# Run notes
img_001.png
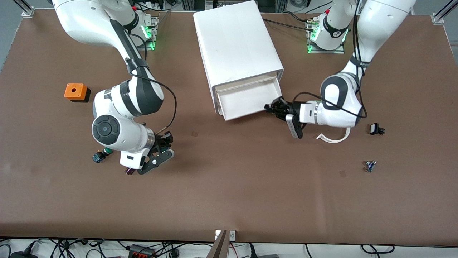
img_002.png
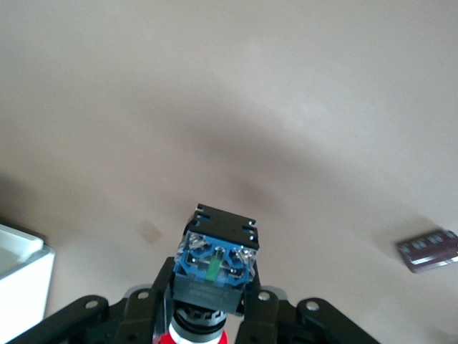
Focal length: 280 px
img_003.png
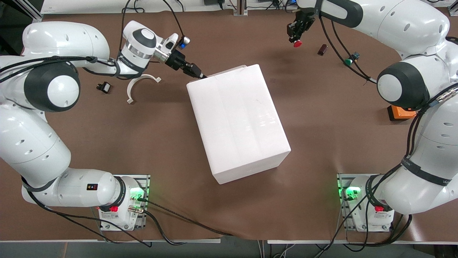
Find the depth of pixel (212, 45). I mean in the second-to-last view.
11.6 inches
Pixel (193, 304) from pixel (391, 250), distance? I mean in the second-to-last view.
10.3 inches
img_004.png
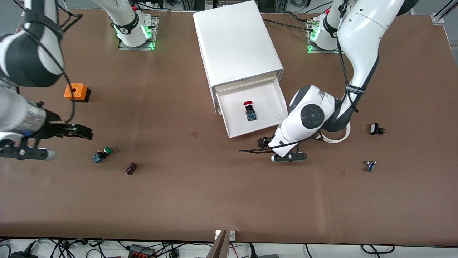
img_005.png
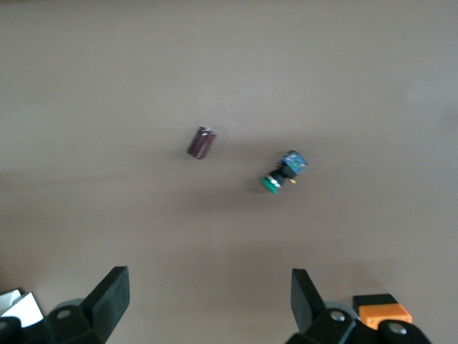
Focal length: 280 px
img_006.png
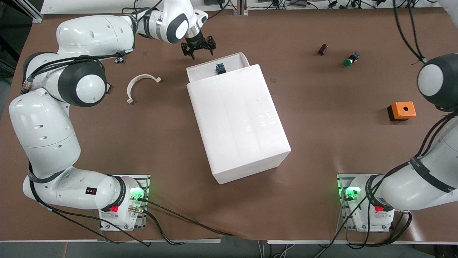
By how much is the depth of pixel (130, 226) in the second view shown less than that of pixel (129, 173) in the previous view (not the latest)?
6.0 inches
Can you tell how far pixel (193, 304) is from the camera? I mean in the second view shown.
5.2 inches
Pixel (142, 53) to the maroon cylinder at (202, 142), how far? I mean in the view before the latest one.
7.1 inches
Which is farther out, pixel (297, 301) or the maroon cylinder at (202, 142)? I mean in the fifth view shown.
The maroon cylinder at (202, 142)
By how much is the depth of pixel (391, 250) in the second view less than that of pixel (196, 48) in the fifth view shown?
6.1 inches
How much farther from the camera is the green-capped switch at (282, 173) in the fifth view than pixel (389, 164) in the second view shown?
7.5 inches
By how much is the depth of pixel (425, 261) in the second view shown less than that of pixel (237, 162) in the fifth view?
8.6 inches
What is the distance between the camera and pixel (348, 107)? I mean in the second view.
11.2 inches
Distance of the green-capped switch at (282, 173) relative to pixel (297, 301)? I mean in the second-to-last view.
14.0 inches
